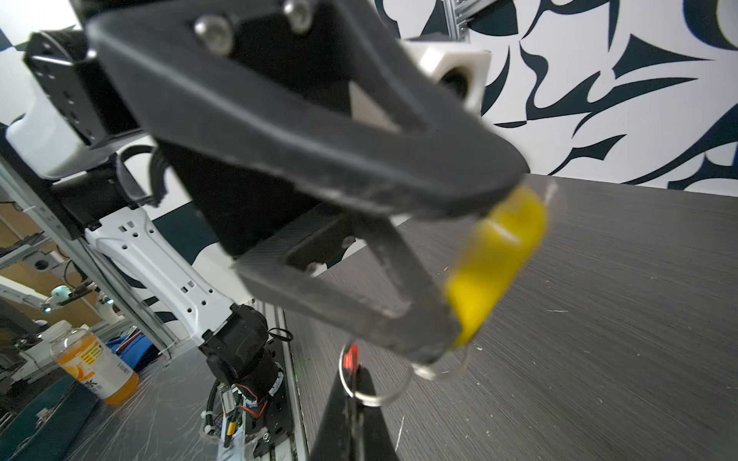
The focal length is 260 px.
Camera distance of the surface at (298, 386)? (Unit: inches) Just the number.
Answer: 17
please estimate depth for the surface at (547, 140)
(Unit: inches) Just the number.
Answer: 25
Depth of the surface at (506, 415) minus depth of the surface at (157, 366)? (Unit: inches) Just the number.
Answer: -14
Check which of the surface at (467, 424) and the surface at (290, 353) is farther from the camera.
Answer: surface at (290, 353)
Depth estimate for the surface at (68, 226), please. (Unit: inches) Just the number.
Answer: 12
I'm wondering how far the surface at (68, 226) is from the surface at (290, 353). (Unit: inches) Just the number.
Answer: 14
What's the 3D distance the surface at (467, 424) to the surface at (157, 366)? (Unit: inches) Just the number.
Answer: 27
